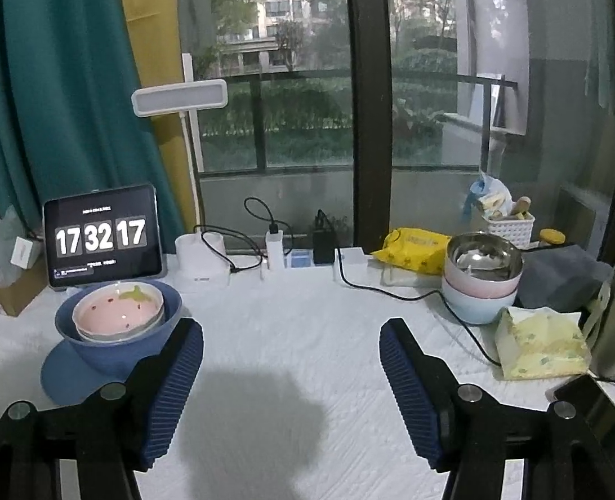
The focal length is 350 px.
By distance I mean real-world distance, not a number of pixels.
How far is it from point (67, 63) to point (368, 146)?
626 mm

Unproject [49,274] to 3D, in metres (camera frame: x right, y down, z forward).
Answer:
(-0.498, 0.055, 0.538)

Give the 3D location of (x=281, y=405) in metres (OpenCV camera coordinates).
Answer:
(-0.028, 0.179, 0.371)

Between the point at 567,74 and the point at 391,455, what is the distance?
92.2 cm

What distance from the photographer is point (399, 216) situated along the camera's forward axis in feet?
2.54

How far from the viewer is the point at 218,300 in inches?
21.99

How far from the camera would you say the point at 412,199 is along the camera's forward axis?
75.4cm

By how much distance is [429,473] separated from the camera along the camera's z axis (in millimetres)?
274

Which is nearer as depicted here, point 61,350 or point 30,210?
point 61,350

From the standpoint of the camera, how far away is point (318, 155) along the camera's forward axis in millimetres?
733

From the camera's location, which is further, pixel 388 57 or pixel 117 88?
pixel 388 57

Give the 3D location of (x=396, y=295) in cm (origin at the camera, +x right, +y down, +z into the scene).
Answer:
(14.5, 7.4, 55.2)

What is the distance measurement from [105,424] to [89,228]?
633 millimetres

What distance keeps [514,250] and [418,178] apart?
0.34m

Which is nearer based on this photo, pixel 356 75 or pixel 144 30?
pixel 144 30

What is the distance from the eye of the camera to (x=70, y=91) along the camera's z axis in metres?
0.50

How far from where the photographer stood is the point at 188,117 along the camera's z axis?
0.52 m

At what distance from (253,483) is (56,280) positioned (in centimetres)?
53.4

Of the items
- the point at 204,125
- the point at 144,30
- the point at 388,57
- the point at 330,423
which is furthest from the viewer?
the point at 204,125

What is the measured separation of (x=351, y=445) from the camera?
318 mm

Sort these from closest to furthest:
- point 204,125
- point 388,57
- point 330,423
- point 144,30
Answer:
point 330,423 < point 144,30 < point 388,57 < point 204,125

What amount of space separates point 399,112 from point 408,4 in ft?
0.77

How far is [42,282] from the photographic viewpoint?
55.1 centimetres
